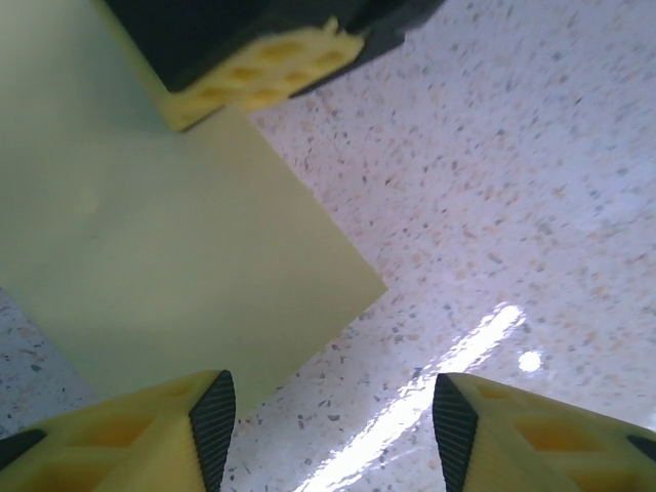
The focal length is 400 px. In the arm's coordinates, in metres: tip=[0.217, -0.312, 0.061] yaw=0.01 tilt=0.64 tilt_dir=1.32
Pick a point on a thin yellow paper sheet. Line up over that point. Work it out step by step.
Thin yellow paper sheet: pixel (167, 255)
Going straight down, the gripper lands at: (307, 362)
Error right in the picture ≈ -0.050 m
Error up in the picture ≈ 0.036 m
Picture right, in the arm's axes = (cos(yaw), sin(yaw)) = (cos(0.01), sin(0.01)) = (1.000, 0.010)
Picture up, in the arm's axes = (-sin(yaw), cos(yaw)) = (-0.010, 1.000)
Move = error right * picture right + error up * picture up = -0.050 * (1.000, 0.010) + 0.036 * (-0.010, 1.000) = (-0.050, 0.035) m
New position = tip + move = (0.217, -0.312) + (-0.050, 0.035) = (0.167, -0.277) m
Length of the move = sqrt((-0.050)^2 + 0.035^2) = 0.061 m
Lined up already (within 0.02 m)? 0.061 >= 0.02, so no
